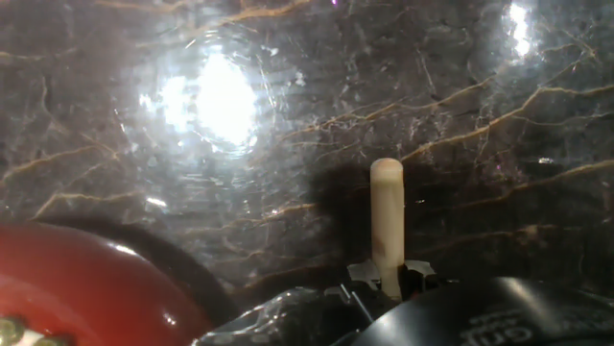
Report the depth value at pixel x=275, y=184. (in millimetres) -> 226 mm
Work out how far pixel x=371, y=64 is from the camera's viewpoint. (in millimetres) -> 226 mm
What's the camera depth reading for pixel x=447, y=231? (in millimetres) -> 237 mm
